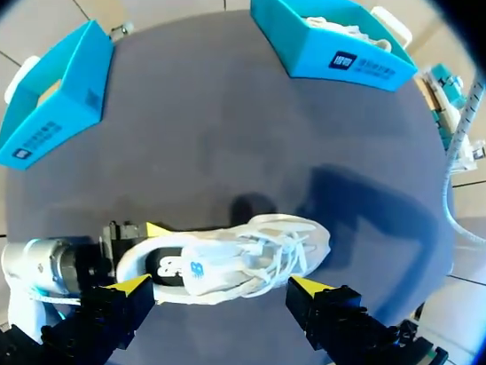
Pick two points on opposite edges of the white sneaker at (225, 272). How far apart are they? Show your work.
Physical size ≈ 7.9 cm
Opposite edges: (217, 230), (231, 299)
Apparent size = √((231 - 217)² + (299 - 230)²) = 70 px
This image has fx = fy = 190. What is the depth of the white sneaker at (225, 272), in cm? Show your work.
Depth = focal length × physical size / apparent size = 190 × 7.9 / 70 = 21.4 cm
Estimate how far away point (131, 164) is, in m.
0.302
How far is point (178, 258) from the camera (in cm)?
25.2
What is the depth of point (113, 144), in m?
0.306
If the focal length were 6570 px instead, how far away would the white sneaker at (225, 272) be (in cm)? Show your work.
Depth = focal length × physical size / apparent size = 6570 × 7.9 / 70 = 741.5 cm
